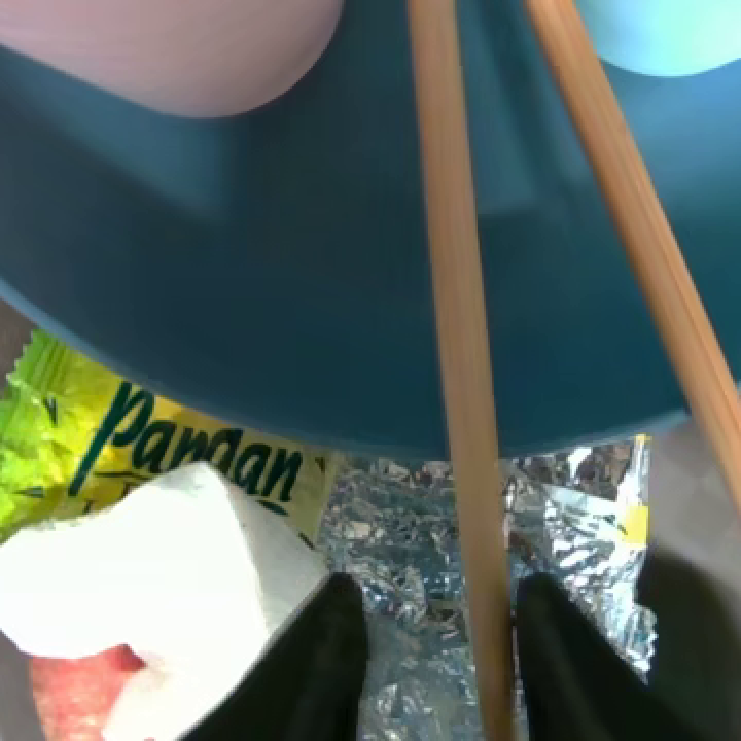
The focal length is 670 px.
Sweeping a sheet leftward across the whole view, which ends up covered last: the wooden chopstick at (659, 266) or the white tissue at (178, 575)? The white tissue
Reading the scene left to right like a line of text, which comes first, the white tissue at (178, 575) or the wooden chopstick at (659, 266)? The white tissue
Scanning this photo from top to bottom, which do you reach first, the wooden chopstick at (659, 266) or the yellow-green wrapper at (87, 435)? The wooden chopstick
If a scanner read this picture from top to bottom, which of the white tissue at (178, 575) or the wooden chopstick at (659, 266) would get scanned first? The wooden chopstick
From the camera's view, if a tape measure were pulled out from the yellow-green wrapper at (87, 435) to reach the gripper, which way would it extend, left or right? Right
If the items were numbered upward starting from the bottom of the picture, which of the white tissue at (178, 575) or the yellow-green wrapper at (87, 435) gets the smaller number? The white tissue
